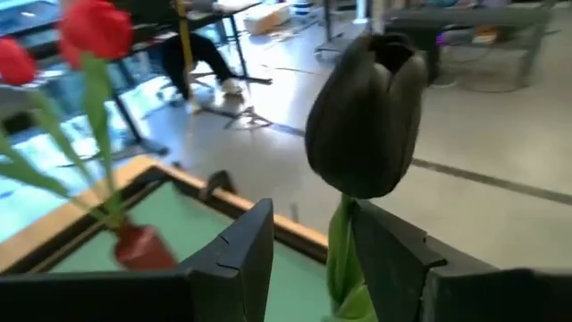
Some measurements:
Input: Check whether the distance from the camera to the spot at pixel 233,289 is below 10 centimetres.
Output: yes
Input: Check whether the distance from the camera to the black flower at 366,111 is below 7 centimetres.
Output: no
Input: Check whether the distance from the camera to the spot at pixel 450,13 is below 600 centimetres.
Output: yes
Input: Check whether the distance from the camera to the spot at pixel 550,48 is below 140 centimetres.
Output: no
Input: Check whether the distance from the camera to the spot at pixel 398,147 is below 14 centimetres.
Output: yes
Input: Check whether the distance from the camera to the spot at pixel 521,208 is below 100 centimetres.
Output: no
